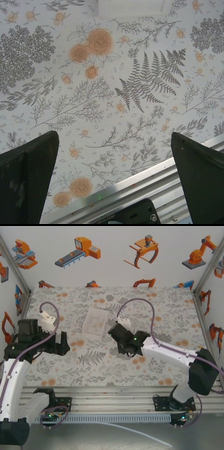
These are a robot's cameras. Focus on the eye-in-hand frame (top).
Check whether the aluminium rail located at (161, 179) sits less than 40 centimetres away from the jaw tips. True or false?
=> true
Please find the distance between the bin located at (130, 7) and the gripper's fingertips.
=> 8.8 inches from the fingertips.
